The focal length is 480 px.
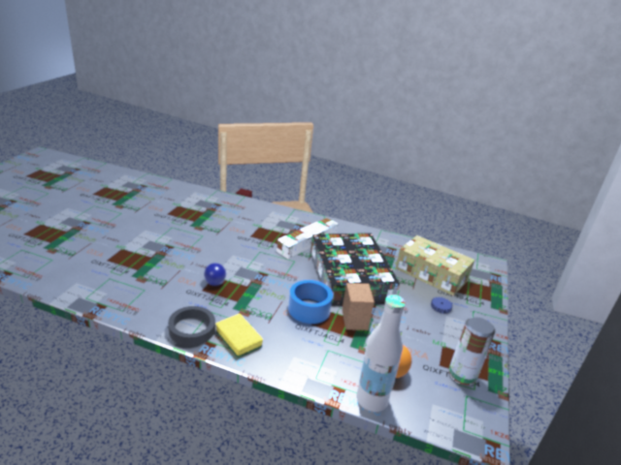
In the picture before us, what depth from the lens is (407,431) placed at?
0.858 meters

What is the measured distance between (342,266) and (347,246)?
9.7 centimetres

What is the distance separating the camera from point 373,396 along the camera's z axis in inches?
34.14

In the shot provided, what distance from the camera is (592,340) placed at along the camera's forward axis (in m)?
2.401

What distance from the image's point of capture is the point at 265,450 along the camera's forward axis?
5.543 ft

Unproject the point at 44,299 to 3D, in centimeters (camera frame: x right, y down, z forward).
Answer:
(-59.4, 15.1, 104.1)

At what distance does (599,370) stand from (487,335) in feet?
2.139

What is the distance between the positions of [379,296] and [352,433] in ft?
2.858

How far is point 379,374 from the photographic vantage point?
2.749ft

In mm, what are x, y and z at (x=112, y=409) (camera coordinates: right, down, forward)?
(-739, 661, 1756)

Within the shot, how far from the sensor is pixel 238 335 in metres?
0.979

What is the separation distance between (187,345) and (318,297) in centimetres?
32.4

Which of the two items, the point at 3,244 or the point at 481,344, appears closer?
the point at 481,344

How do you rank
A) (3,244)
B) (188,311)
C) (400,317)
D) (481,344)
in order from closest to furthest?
(400,317) → (481,344) → (188,311) → (3,244)

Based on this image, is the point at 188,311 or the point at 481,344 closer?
the point at 481,344

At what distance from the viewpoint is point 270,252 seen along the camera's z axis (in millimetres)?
1298

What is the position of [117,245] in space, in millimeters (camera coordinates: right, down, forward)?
(-511, 35, 1252)

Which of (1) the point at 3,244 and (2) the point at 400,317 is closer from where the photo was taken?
(2) the point at 400,317

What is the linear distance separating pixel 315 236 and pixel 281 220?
203 mm

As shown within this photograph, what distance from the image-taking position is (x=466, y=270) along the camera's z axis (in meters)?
1.217

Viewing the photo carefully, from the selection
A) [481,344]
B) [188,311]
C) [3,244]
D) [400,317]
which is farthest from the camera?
[3,244]

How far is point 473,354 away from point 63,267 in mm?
942

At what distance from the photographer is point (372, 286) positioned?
113.0 centimetres
